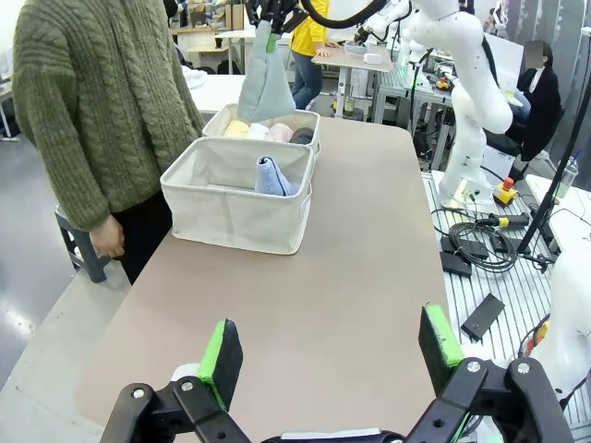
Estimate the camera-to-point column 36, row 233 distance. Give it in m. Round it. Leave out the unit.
1.97
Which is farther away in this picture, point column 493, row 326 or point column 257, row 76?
point column 493, row 326
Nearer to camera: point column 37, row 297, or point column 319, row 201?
point column 319, row 201
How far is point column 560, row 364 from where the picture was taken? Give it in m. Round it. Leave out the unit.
0.36
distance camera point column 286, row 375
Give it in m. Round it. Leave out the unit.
0.47
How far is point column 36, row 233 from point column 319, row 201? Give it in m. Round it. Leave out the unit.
2.30
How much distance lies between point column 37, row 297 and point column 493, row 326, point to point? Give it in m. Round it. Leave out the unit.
2.21
